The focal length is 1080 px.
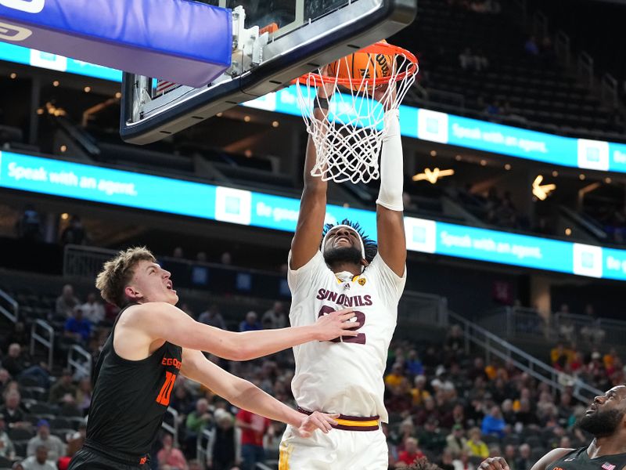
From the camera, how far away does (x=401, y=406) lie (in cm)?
1816

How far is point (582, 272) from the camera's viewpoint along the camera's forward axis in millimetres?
28125

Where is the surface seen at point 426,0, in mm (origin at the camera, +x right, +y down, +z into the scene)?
(3602, -7467, 34406)

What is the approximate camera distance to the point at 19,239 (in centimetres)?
2177

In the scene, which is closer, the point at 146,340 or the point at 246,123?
the point at 146,340

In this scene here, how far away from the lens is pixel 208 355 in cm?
1672

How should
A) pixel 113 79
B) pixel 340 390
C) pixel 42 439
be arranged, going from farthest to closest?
pixel 113 79 → pixel 42 439 → pixel 340 390

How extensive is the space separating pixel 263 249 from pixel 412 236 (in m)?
4.61

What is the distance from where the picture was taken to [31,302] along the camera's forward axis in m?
19.8

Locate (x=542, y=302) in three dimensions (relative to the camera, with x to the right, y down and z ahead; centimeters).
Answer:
(654, 193, 3073)

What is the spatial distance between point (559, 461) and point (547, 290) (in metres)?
25.1

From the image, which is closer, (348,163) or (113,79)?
(348,163)

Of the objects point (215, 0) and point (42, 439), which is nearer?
point (215, 0)

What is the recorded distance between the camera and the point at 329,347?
5.95 m

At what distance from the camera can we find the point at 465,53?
31.8m

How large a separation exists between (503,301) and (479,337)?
11.2 ft

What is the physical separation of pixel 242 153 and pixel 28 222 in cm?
781

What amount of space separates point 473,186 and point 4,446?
22.2 meters

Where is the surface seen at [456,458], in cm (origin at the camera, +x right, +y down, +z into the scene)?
(202, 315, 1520)

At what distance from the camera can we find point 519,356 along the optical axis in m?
25.7

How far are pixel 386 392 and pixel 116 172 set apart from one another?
25.1 feet

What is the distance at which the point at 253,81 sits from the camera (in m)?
6.00

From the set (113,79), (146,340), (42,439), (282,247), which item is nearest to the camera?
(146,340)
